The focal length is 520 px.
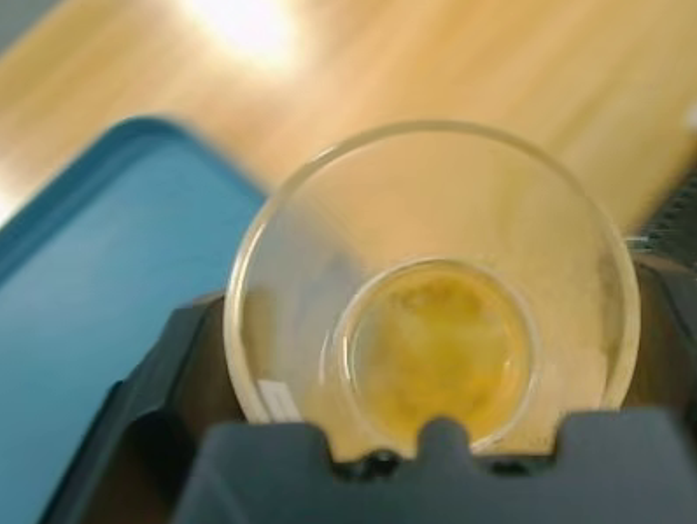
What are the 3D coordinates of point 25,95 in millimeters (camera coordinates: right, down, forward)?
(-171, -88, 316)

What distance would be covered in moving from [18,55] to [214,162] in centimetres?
14.0

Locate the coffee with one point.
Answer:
(435, 354)

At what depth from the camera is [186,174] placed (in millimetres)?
280

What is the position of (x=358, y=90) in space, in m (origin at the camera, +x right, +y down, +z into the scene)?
(0.006, -0.088, 0.280)

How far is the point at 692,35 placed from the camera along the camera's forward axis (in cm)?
25.6

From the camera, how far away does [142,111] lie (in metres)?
0.30

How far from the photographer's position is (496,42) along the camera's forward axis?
275mm

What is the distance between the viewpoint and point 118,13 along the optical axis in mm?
324

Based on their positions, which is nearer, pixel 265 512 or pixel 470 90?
pixel 265 512

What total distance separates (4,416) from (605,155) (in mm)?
307

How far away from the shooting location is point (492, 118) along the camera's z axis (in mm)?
261

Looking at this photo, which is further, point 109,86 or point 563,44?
point 109,86

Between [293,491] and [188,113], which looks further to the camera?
[188,113]

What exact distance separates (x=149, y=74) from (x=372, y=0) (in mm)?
125

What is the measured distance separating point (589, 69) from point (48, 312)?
29.1 cm

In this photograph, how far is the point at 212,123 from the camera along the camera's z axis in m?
0.29

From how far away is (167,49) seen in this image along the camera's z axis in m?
0.31
